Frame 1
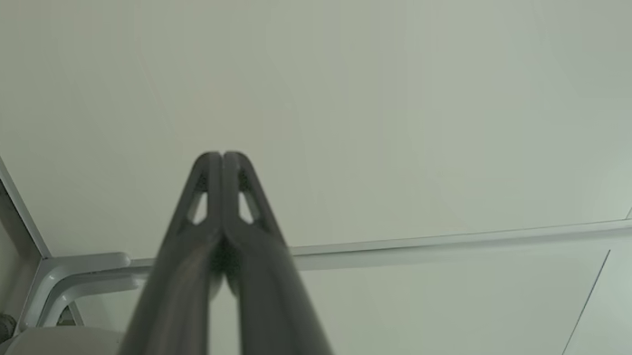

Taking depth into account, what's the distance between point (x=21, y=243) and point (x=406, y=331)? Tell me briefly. 35.9 inches or so.
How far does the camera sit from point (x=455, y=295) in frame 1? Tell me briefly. Approximately 42.6 inches.
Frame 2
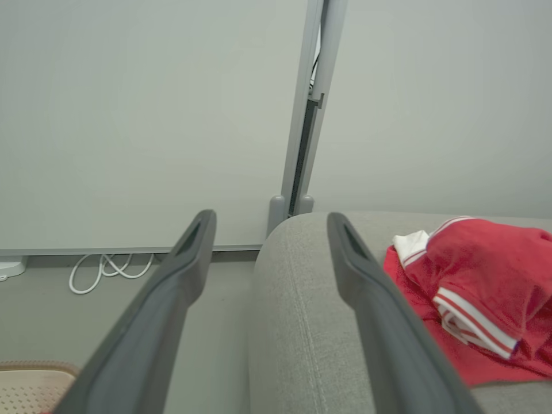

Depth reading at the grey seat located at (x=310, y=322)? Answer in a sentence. I'd estimate 11.4 inches.
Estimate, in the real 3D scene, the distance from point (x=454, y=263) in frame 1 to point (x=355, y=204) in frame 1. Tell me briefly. Looks like 11.2 inches.
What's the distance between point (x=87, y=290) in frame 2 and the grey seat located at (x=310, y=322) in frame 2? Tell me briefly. 25.8 inches or so.
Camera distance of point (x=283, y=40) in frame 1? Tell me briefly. Estimated at 24.9 inches.
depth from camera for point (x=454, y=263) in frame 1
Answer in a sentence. It's 39.8 inches away.
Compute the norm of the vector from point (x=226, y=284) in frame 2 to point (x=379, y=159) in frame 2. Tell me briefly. Around 20.8 inches, point to point.
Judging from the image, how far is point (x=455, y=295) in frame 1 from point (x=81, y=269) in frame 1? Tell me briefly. ~32.2 inches
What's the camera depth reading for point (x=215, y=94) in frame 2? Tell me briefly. Looks like 22.6 inches.
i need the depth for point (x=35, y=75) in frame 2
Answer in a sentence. It's about 19.5 inches away.
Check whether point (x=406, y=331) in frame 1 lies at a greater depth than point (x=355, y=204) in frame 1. Yes
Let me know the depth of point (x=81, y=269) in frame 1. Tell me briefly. About 34.3 inches.
